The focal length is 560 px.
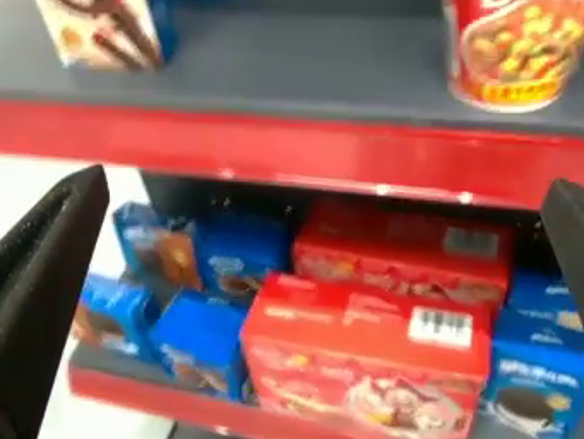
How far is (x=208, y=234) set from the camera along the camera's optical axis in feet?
2.446

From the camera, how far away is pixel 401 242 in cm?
62.6

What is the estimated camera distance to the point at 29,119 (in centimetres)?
40.2

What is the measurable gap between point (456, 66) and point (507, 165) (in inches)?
2.51

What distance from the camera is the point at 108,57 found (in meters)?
0.410

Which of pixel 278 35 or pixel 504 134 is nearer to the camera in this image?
pixel 504 134

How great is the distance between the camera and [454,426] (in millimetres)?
570

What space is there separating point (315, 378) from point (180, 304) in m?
0.212

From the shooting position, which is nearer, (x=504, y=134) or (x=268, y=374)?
(x=504, y=134)

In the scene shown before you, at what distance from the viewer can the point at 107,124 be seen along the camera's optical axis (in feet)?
1.262

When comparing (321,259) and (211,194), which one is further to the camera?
(211,194)

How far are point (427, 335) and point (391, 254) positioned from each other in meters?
0.105

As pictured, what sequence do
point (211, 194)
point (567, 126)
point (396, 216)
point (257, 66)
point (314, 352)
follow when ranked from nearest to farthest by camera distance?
point (567, 126)
point (257, 66)
point (314, 352)
point (396, 216)
point (211, 194)

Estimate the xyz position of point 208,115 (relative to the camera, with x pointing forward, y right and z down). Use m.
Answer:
(0.360, -0.053, -0.067)

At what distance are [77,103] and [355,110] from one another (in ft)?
0.645

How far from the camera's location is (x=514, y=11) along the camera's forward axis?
280 millimetres

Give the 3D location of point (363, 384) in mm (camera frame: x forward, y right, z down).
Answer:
(558, 73, 166)

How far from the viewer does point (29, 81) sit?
1.358 ft

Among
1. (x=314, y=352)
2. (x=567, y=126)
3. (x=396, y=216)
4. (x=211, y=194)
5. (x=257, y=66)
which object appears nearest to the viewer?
(x=567, y=126)

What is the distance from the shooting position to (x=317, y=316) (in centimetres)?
57.2

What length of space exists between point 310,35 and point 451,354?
31.4 centimetres

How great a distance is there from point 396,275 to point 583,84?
0.314 m

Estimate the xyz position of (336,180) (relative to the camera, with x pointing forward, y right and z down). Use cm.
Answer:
(34.8, 2.8, -2.4)
